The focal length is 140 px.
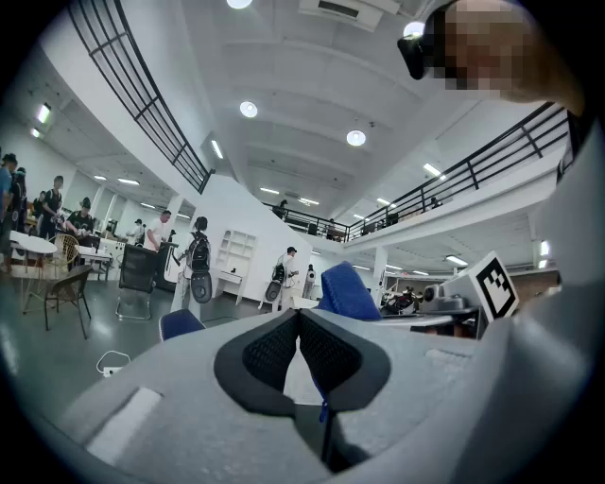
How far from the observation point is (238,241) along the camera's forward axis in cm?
399.5

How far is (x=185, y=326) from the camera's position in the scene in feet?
2.227

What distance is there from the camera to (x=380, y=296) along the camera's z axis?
11.073ft

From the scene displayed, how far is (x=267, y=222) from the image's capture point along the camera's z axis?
170.56 inches

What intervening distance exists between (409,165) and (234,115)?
6.953 meters

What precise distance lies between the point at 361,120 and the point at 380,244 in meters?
4.111

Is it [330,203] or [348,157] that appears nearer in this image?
[348,157]

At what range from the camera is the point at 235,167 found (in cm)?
606.3

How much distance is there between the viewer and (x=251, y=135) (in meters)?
5.338

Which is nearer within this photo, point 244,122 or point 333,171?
point 244,122

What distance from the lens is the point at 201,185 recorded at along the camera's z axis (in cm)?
416.2

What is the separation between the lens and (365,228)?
5.387 m

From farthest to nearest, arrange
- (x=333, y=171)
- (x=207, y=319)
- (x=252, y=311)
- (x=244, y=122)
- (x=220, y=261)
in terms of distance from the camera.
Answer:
(x=333, y=171), (x=244, y=122), (x=220, y=261), (x=252, y=311), (x=207, y=319)

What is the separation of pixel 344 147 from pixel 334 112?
1563 millimetres

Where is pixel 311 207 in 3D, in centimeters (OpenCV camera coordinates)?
(73.3, -228.2, 985.2)

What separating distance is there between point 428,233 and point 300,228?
4.974 metres

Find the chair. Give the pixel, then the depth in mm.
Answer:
(181, 324), 650 mm

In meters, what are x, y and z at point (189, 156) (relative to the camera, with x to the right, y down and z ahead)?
(-3.182, -2.386, 3.102)
